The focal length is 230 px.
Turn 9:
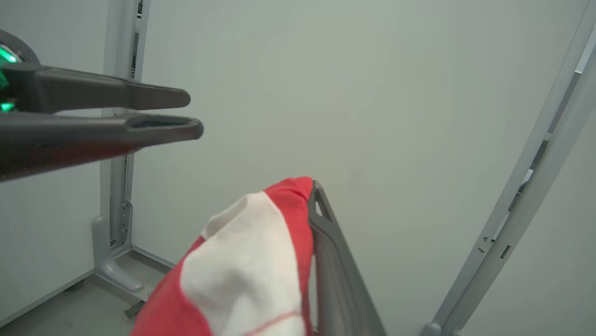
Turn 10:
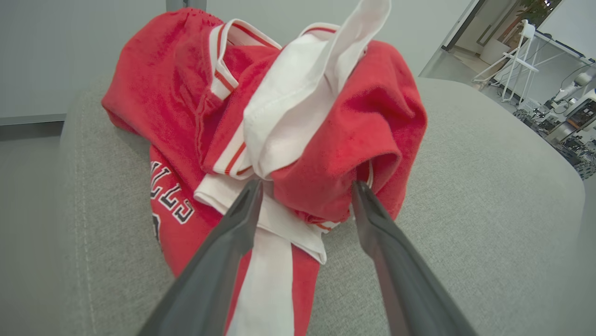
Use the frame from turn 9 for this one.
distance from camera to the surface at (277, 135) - 58 cm
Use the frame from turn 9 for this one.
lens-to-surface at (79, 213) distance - 56 cm
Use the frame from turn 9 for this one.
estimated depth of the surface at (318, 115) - 55 cm
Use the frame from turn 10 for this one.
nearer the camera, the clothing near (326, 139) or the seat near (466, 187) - the clothing
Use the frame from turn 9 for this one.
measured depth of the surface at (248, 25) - 53 cm
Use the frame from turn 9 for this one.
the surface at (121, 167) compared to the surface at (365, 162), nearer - the surface at (365, 162)
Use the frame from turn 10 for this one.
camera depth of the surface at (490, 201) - 29 cm
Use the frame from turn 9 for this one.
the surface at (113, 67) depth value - 53 cm
